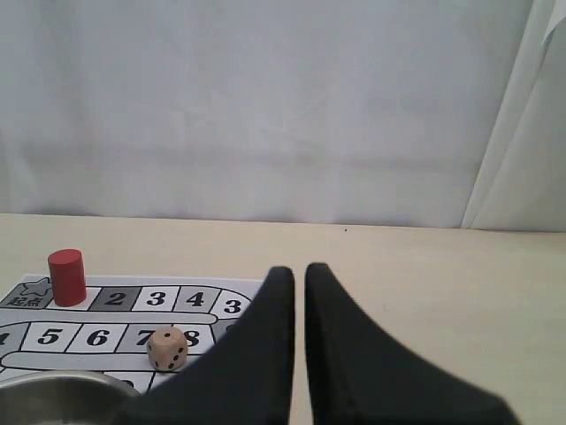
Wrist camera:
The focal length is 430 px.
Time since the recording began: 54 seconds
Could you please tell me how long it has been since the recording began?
It has been 54 seconds since the recording began.

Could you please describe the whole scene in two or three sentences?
A light-coloured table stands in front of a plain pale backdrop. On its left side is a white board printed with black numbers, with a red cylinder and a small rounded wooden piece with dark spots on it, and a shiny metal container sits nearer the camera. The blurry dark fingers of a gripper extend up from the bottom of the view, and the right side of the table is empty.

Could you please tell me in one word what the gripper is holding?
Nothing

How much distance separates the camera from the point at (x=465, y=161)? Use a full sentence.
The point at (x=465, y=161) appears at a camera distance of 703 mm.

Are the camera and the spot located at (x=165, y=349) less than 600 mm apart? (Y/N)
Y

Work out how far the point at (x=382, y=44) is from the camera's viewpoint. Use a full sentence.
From the lens, the point at (x=382, y=44) is about 630 mm away.

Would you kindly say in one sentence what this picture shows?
A dark gripper reaches over a pale tabletop that has a numbered board, a red cylinder, a spotted wooden piece and a metal bowl-like container on it.

The point at (x=201, y=353) or the point at (x=467, y=88): which one is farther away from the camera? Use a full sentence.
Between the point at (x=201, y=353) and the point at (x=467, y=88), the greater distance from the camera belongs to the point at (x=467, y=88).

